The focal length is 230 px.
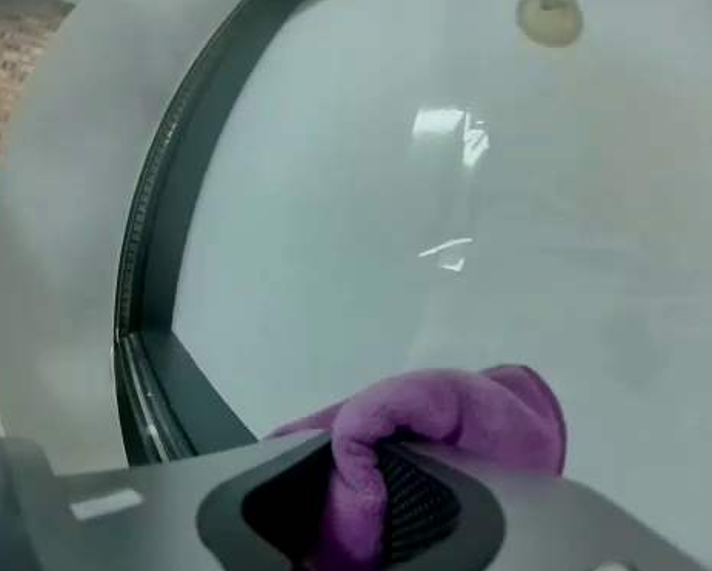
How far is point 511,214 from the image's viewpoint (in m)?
0.114

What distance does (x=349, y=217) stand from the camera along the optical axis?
0.173 m

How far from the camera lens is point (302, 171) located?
0.211 m

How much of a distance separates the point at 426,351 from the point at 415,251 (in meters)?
0.061

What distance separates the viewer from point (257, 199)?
0.246 metres

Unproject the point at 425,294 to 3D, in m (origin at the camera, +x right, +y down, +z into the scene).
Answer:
(0.041, 0.005, 0.134)

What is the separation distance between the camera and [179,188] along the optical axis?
31.9 cm

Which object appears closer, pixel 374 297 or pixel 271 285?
pixel 374 297

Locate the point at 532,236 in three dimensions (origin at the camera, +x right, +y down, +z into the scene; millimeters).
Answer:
(93, -28, 106)

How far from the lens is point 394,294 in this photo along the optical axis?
0.476ft

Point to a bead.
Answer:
(549,14)

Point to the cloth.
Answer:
[455, 419]

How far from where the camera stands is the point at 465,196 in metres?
0.129

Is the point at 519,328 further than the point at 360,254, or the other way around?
the point at 360,254

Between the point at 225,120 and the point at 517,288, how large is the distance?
0.492 metres

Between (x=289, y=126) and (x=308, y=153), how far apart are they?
65 mm

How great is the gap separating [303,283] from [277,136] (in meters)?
0.192

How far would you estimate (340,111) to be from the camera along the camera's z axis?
198 mm

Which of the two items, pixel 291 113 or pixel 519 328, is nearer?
pixel 519 328
